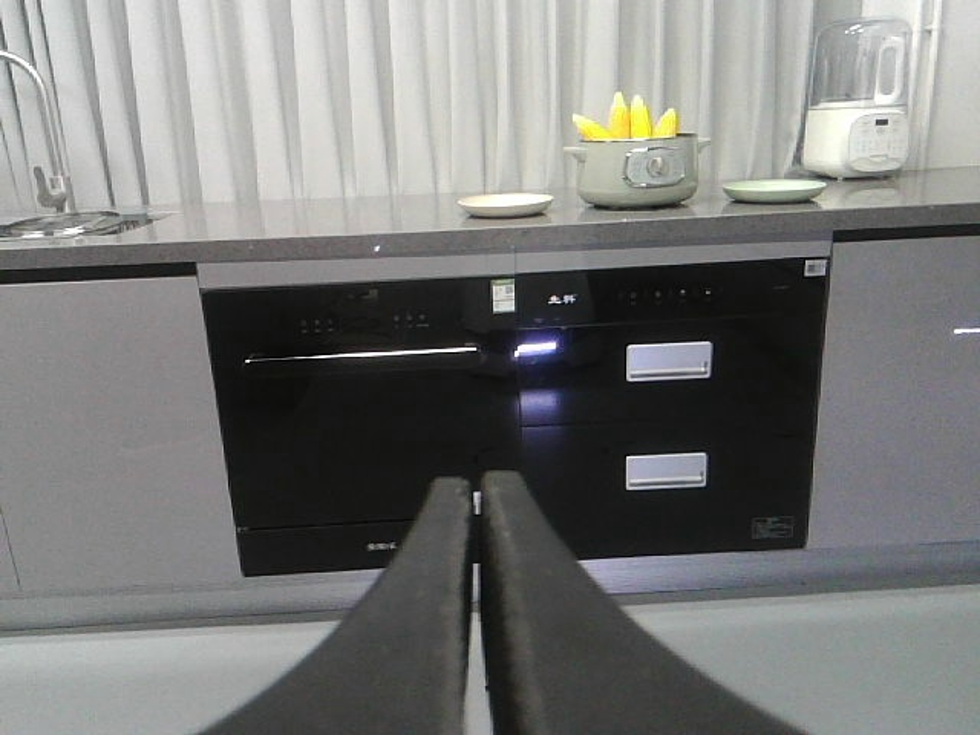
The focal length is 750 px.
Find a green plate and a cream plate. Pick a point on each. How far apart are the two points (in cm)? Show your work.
Green plate: at (774, 190), depth ≈ 147.0 cm
Cream plate: at (506, 202), depth ≈ 159.7 cm
Difference in the image plane ≈ 51.1 cm
Depth difference = 159.7 − 147.0 = 12.7 cm
Distance = √(difference in the image plane² + depth difference²) = √(51.1² + 12.7²) = 52.7 cm
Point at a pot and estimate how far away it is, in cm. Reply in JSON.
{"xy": [640, 172], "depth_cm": 145.0}
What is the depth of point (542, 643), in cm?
7.2
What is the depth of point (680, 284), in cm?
142.8
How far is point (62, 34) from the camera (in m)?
1.85
